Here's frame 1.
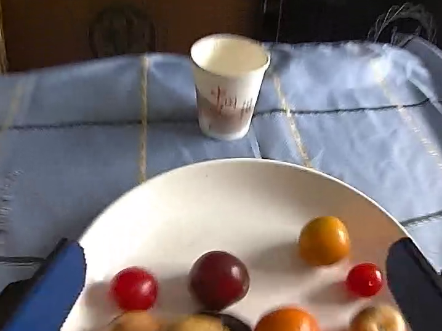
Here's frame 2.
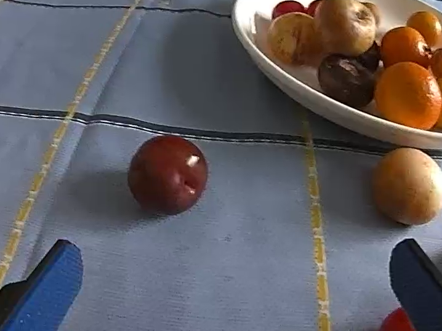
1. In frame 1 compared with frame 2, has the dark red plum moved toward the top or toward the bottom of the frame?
toward the bottom
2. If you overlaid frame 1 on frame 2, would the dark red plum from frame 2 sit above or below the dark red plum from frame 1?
above
